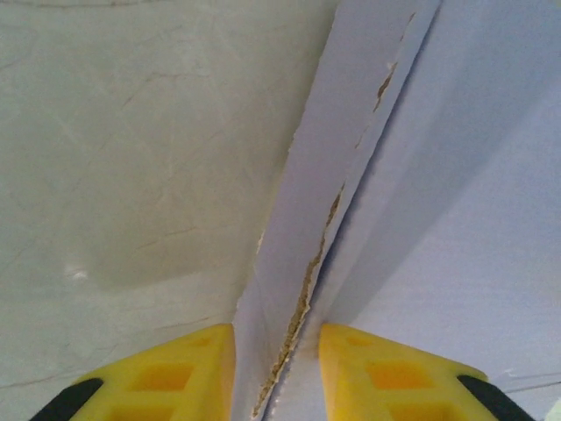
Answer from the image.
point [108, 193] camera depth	8.5 centimetres
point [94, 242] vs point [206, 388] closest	Point [206, 388]
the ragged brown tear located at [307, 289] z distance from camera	9.5 centimetres
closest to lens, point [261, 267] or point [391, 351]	Point [391, 351]
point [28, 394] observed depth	10.0 centimetres
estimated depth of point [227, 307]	11.6 centimetres
